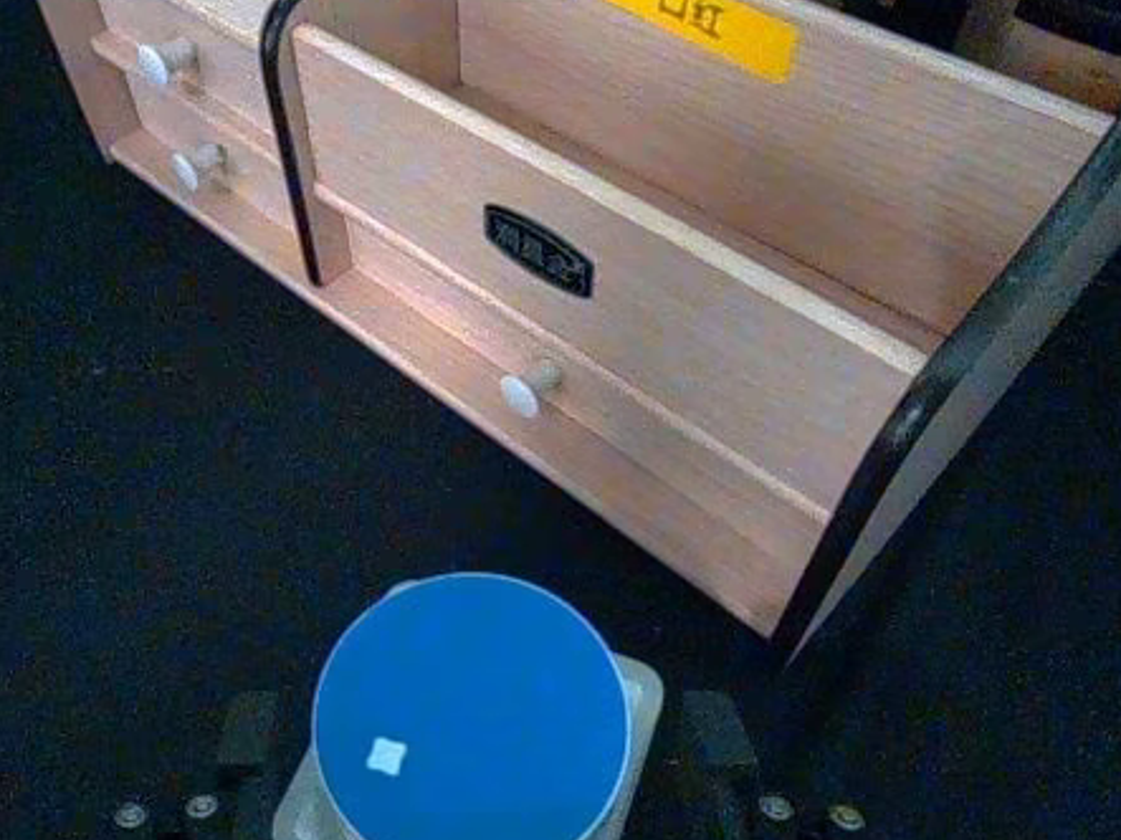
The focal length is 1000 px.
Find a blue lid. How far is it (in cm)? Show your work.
Pixel: (471, 729)
Edge pixels: (315, 728), (628, 728)
Apparent span = 628 − 315 = 313 px
Actual span ≈ 5.1 cm
Distance = focal length × actual span ÷ apparent span = 1000 × 5.1 ÷ 313 = 16.3 cm
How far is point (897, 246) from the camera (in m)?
0.217
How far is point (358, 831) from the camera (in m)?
0.155
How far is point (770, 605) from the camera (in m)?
0.226
